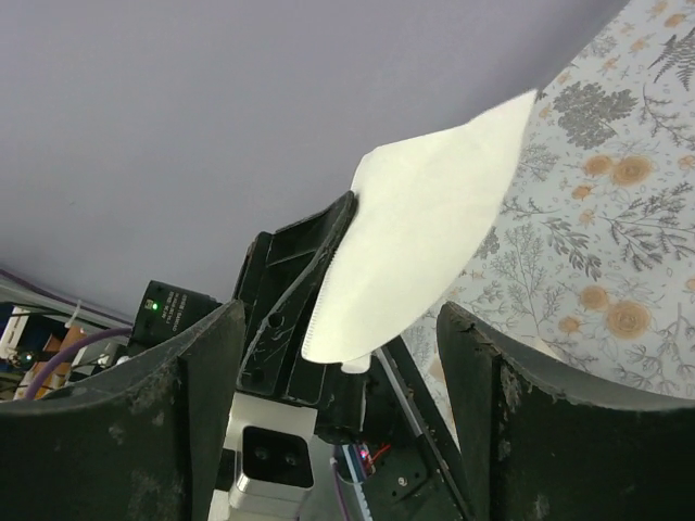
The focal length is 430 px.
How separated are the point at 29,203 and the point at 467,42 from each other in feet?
2.20

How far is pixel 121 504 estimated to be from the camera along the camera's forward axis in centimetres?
7.0

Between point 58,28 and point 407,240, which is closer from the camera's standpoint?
point 407,240

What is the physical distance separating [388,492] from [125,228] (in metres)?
0.53

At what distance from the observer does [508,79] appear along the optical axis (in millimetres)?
692

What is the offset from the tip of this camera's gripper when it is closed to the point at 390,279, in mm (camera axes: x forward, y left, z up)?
(17, -20, 11)

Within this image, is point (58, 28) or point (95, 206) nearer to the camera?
point (58, 28)

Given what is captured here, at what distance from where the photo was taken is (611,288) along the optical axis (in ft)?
1.47

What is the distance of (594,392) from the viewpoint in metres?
0.07

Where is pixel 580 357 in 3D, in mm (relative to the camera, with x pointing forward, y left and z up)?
(443, -246, -100)

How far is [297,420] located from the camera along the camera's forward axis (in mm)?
259

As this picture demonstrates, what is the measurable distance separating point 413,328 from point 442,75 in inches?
15.37

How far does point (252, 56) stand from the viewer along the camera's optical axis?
56.3 centimetres

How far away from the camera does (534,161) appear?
595mm

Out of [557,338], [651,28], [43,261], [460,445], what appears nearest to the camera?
[460,445]

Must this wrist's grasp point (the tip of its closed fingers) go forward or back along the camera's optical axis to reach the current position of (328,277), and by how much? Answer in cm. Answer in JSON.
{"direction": "forward", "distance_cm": 6.6}

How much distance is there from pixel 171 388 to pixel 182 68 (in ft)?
1.85

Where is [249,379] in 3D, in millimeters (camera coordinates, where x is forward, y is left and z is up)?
(232, 53, -64)

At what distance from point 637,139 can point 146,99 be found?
24.20 inches

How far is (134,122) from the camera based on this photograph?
564mm

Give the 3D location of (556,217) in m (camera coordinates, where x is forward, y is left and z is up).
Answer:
(0.533, -0.266, 0.056)

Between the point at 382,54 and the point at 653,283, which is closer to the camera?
the point at 653,283

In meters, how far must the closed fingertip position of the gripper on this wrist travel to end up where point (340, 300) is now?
0.04

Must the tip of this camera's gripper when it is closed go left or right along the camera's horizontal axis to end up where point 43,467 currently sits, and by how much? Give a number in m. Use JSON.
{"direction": "left", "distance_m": 0.036}

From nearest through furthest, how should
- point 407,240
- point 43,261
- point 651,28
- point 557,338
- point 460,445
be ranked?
1. point 460,445
2. point 407,240
3. point 557,338
4. point 651,28
5. point 43,261

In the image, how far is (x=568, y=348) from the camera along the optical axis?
1.491 ft

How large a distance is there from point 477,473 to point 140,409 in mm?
82
